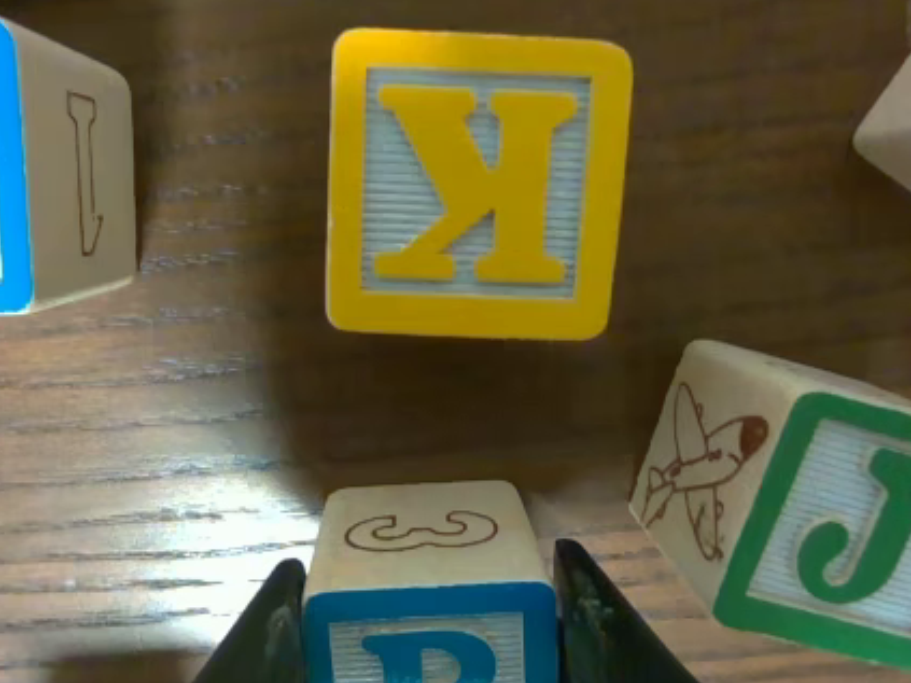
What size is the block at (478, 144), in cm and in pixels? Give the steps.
True size ≈ 3.0 cm
Edge pixels: (469, 334), (484, 35)
Size in pixels = sqrt((484 - 469)^2 + (334 - 35)^2) = 299 px
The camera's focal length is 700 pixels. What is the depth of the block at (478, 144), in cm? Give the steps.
Distance from the camera = focal length * true size / size in pixels = 700 * 3.0 / 299 = 7.0 cm
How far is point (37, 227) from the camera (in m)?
0.073
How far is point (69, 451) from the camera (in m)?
0.108
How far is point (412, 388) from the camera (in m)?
0.107
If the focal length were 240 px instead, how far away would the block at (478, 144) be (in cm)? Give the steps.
Distance from the camera = focal length * true size / size in pixels = 240 * 3.0 / 299 = 2.4 cm
